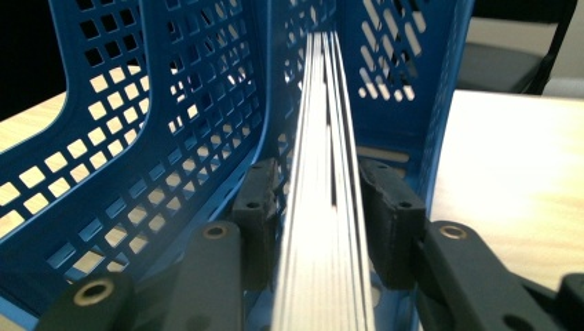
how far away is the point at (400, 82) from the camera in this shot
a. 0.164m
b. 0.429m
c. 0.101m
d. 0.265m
d
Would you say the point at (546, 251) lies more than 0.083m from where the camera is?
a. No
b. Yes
b
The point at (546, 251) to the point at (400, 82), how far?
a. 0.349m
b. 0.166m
b
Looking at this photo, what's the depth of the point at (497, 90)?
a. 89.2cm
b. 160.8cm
a
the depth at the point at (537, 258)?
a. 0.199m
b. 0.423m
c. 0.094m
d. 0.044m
a
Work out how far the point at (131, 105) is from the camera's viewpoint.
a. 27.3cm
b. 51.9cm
a
